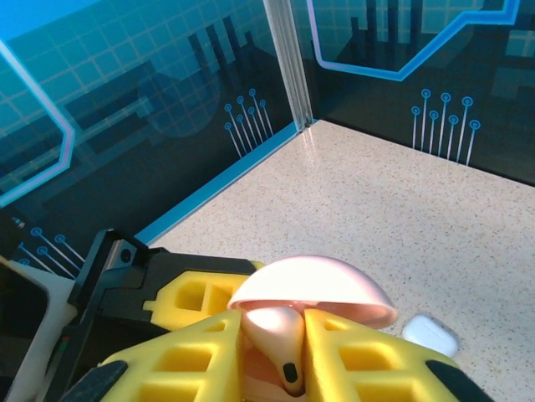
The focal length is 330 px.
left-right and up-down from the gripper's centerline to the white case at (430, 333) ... right by 19.8 centimeters; down by 24.9 centimeters
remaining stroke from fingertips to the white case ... 22.2 centimeters
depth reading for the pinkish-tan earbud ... 8.1 centimeters
